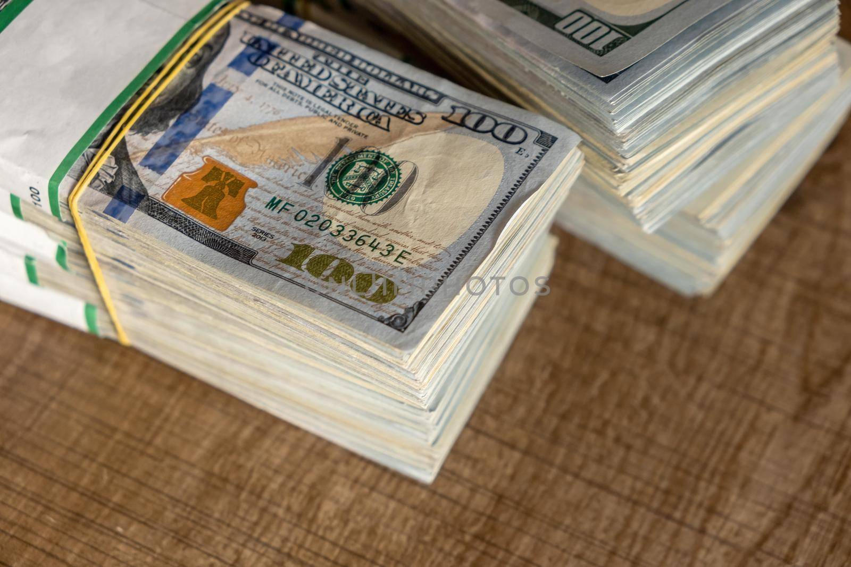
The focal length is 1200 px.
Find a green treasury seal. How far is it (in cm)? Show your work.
Location: (364, 177)
Edge pixels: (325, 183), (399, 171)
Apparent span = √((399 - 325)² + (183 - 171)²) = 75 px
Actual span ≈ 1.8 cm
Distance from the camera = focal length × actual span / apparent span = 1200 × 1.8 / 75 = 28.8 cm
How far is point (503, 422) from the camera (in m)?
0.309
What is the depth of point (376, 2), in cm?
33.5
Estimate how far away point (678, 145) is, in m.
0.294
